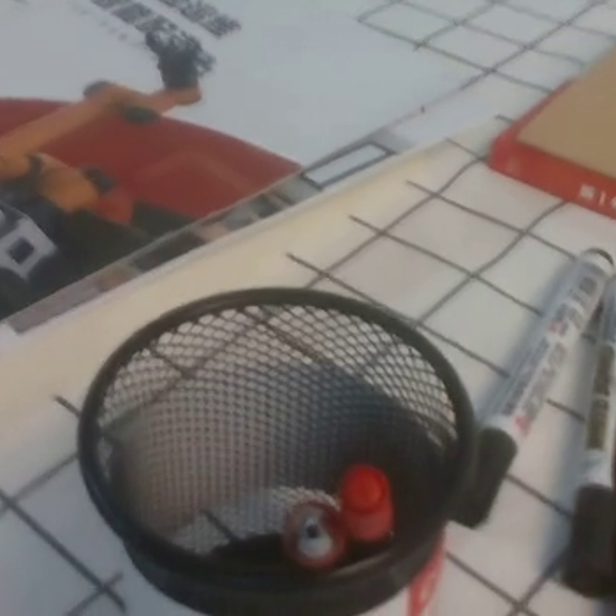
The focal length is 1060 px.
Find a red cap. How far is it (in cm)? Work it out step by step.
Pixel: (363, 500)
Edges: (363, 463), (371, 540)
Apparent span = √((371 - 363)² + (540 - 463)²) = 77 px
True span ≈ 1.8 cm
Depth = focal length × true span / apparent span = 1060 × 1.8 / 77 = 24.8 cm
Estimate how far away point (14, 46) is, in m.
0.53
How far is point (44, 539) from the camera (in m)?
0.34
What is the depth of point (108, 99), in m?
0.49
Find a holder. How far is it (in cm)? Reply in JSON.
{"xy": [152, 433], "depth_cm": 27.1}
